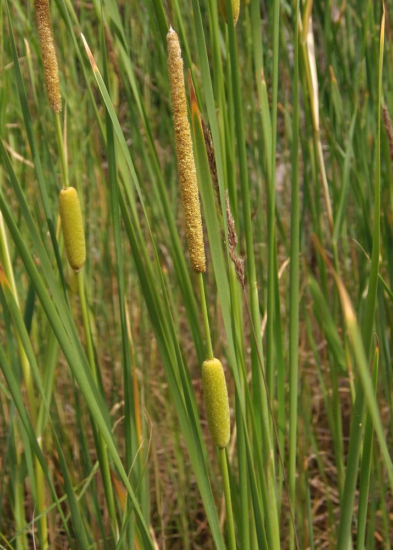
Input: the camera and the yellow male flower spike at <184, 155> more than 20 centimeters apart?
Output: Yep
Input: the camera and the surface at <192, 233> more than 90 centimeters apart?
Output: Nope
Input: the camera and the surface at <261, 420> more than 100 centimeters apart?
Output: Nope
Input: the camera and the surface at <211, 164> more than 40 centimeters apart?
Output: Yep
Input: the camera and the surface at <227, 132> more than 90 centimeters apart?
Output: Nope
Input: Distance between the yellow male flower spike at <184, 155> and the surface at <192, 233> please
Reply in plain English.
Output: The actual distance between the yellow male flower spike at <184, 155> and the surface at <192, 233> is close to 0.047 meters.
